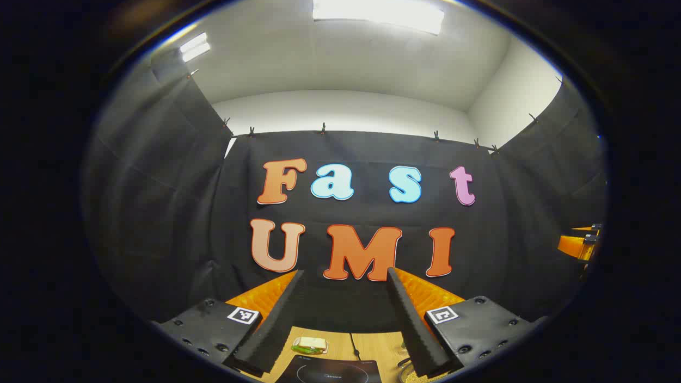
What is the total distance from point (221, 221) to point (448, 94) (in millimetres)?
3257

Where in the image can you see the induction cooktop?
(330, 373)

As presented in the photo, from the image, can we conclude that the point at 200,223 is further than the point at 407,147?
No

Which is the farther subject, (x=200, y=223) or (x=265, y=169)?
(x=265, y=169)

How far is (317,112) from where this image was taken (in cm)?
208.8

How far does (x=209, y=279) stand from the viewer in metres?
0.585

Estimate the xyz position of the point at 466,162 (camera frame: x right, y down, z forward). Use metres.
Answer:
(0.768, -0.198, 0.846)

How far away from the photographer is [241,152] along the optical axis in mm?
1037

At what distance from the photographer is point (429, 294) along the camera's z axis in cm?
8.6

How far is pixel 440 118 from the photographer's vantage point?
2134mm

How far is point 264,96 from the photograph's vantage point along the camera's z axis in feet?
6.903

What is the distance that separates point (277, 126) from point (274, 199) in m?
1.626

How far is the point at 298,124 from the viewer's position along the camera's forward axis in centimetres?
206.0

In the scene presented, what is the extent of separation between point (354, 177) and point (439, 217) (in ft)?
1.662

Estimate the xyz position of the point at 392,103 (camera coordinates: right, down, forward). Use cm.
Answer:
(75.5, -145.6, 214.5)

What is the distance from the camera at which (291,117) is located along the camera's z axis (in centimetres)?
207.1

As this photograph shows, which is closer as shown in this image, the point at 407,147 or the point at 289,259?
the point at 289,259

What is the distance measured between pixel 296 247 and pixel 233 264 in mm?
401
